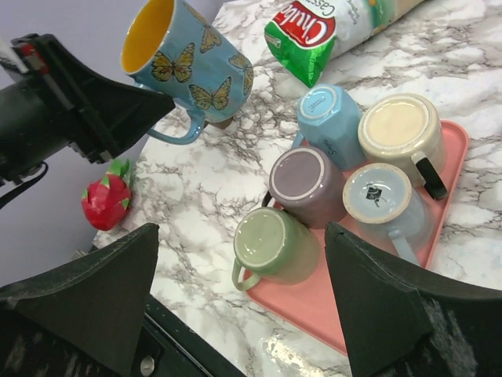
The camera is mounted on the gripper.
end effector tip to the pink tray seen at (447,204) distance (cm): 29.7
